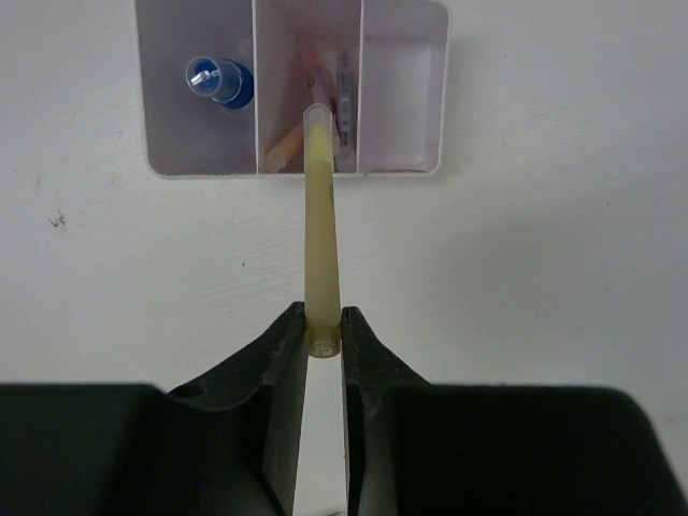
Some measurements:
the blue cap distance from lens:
187 mm.
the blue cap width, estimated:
20 mm.
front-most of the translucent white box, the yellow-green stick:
The yellow-green stick.
